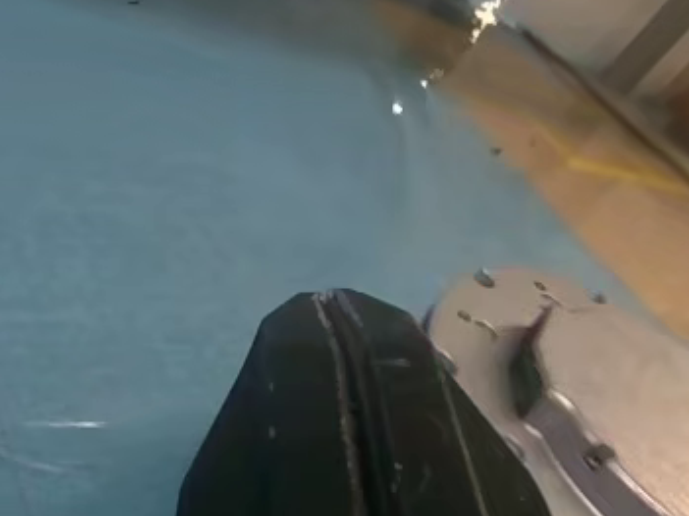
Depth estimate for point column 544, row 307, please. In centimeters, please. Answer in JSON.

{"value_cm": 15.0}

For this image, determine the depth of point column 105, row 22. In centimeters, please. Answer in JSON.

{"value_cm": 32.1}

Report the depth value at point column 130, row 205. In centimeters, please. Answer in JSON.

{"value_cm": 23.3}

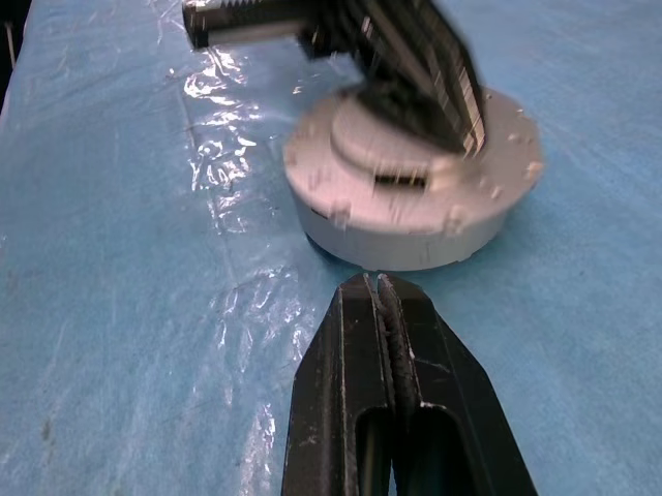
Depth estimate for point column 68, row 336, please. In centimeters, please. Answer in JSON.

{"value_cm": 16.6}

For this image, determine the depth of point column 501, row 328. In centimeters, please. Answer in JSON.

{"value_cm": 14.3}

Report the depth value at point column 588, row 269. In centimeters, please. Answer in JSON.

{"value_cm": 15.3}

